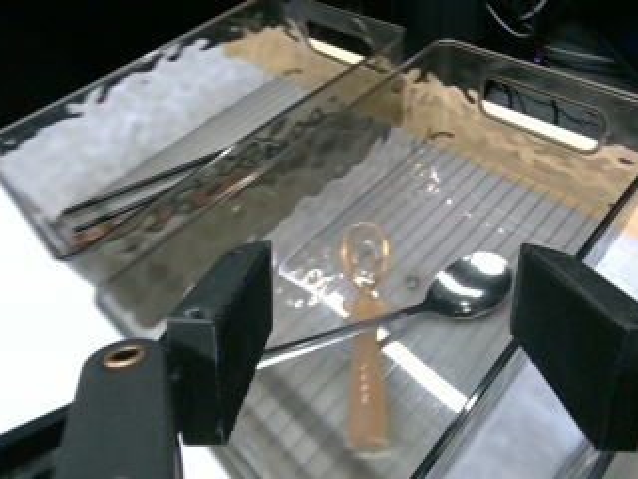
Question: Distance from camera: which is greater, pixel <14, 356> or the shiny silver metal spoon at pixel <427, 302>?
Answer: Pixel <14, 356>

Question: Distance from camera: which is greater, pixel <401, 360> or pixel <471, 236>?
Answer: Pixel <471, 236>

Question: Distance from camera: which is greater, pixel <274, 358> or pixel <453, 140>?
Answer: Pixel <453, 140>

Question: Distance from camera: which is greater, pixel <122, 120> or pixel <359, 444>?
Answer: Pixel <122, 120>

Question: Measure pixel <453, 140> to the shiny silver metal spoon at pixel <427, 302>, straight line.
Answer: 14.2 cm

